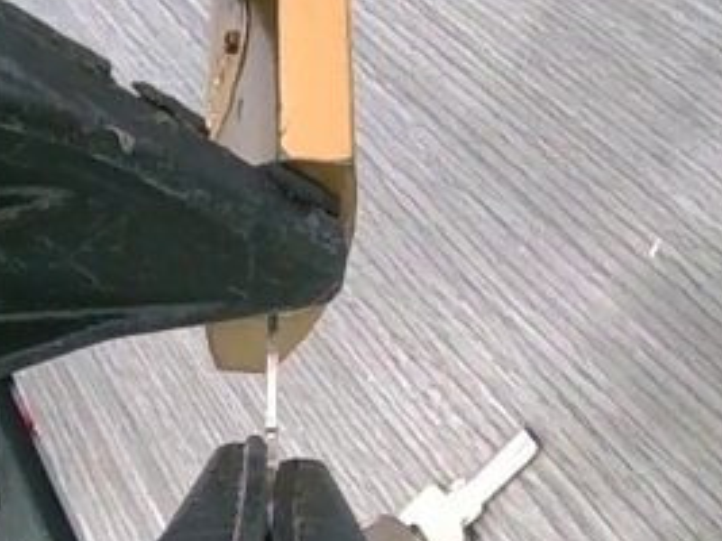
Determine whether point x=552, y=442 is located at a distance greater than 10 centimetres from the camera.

Yes

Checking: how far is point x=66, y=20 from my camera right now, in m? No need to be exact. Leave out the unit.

0.44

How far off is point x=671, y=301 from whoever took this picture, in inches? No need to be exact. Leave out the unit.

9

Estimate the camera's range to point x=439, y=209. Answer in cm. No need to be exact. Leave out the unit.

28

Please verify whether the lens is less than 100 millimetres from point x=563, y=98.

No

